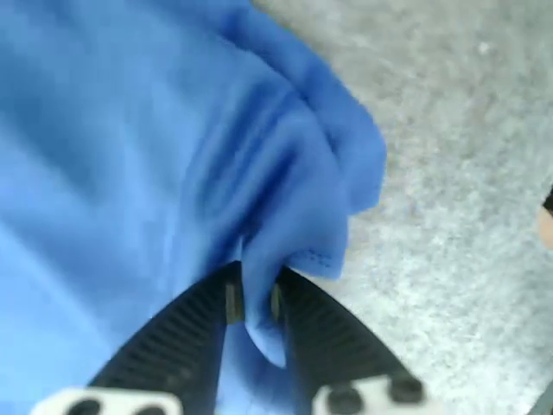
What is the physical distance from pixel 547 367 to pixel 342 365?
0.149m

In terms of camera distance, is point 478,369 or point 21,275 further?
point 478,369

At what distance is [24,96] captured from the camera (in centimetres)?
10.9

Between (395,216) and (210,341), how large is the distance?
0.267 feet

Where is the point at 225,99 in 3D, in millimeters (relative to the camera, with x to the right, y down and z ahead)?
(-14, -31, 112)

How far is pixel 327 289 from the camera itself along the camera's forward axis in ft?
0.515

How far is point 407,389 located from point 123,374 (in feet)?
0.191

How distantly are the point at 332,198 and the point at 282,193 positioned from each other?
16 mm

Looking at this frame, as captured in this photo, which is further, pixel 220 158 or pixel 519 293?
pixel 519 293

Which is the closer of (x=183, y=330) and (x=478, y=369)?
(x=183, y=330)

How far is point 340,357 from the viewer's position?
0.089m

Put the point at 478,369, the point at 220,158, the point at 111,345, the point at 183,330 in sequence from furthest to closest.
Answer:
the point at 478,369 > the point at 111,345 > the point at 220,158 > the point at 183,330

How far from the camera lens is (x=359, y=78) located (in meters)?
0.120

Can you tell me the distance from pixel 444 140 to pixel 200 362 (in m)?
0.102

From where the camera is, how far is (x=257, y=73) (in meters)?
0.109

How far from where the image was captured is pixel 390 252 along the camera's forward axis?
150mm

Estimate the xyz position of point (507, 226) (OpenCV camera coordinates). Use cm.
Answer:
(8.6, 0.7, 14.5)

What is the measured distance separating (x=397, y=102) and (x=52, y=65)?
101 mm

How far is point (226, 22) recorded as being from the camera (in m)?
0.105

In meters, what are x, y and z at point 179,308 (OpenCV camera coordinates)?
(-0.026, 0.027, 0.107)

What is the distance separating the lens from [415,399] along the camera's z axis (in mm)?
73

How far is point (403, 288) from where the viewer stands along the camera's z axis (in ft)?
0.517

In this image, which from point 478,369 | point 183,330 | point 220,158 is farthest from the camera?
point 478,369
